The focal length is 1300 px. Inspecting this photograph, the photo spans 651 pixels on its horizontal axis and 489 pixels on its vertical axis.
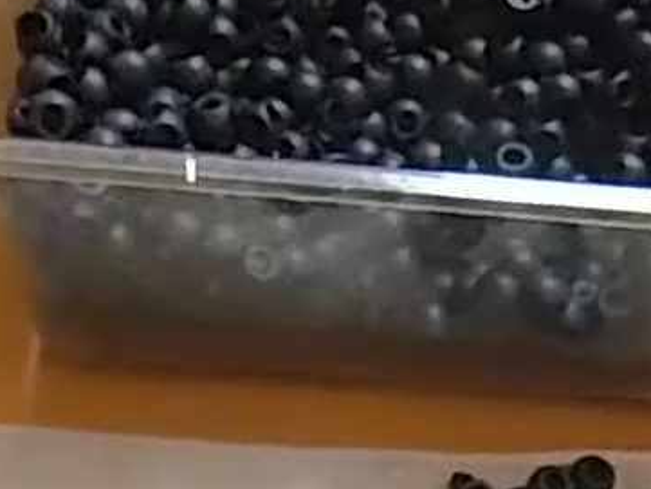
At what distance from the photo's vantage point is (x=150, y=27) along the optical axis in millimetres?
429

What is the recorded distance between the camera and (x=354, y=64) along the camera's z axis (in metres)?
0.464

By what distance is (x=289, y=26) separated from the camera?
18.03 inches

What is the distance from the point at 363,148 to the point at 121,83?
0.089m

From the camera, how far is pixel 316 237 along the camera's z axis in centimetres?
40.7

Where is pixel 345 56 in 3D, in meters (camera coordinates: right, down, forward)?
(0.007, -0.069, 0.475)

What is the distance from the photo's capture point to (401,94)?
459mm

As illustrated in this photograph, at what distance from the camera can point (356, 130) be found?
17.65 inches

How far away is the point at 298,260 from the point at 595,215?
0.102 m

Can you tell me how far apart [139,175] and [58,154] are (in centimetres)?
2.0

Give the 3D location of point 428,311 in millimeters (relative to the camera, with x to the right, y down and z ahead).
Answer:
(32, 21, 408)

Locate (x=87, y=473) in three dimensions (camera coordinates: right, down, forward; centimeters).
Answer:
(-7.7, 7.4, 41.7)

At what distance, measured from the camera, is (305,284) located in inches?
15.41

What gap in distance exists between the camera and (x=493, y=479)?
430 millimetres

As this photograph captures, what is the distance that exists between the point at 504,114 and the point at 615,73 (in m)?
0.041

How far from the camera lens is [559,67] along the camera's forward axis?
1.477 ft

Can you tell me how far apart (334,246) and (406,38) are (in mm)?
106
